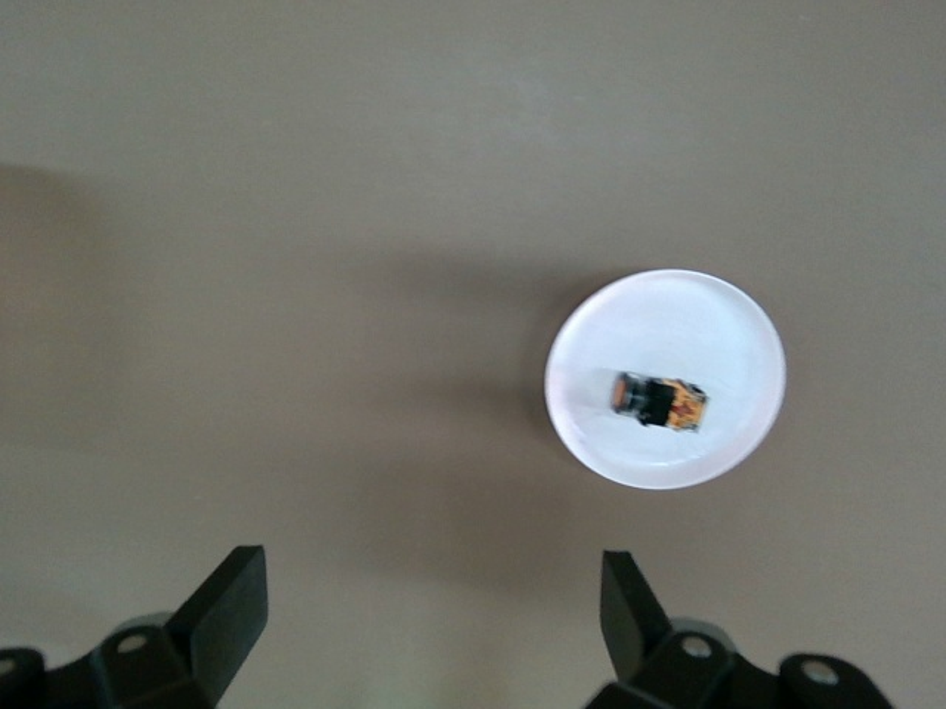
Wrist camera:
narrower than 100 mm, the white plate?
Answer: No
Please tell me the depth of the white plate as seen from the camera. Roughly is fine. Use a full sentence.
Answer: Along the camera's viewing axis, the white plate is 457 mm out.
